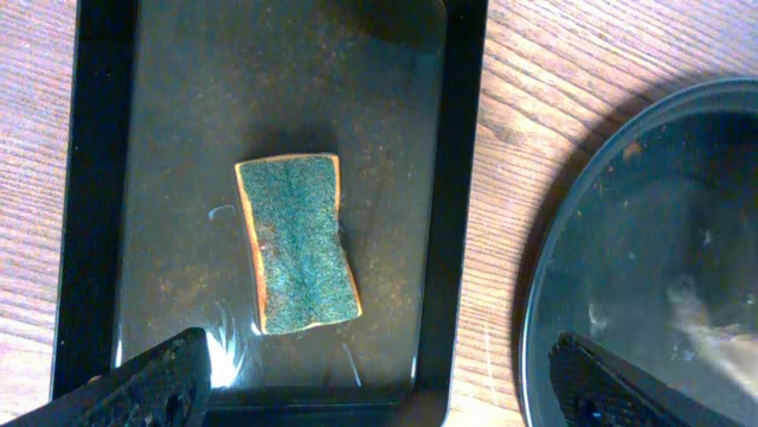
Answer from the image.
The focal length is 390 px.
### how to center the jaws on the small rectangular black tray seen at (x=102, y=178)? left or right, up or down, how much
5.4 inches left / 0.2 inches up

### Along the gripper's forward direction, how far do the fingertips have left to the small rectangular black tray seen at (x=102, y=178)?
around 4.1 inches

### How far are the pincers' tips from the round tray seen at (x=641, y=237)?
around 10.3 inches

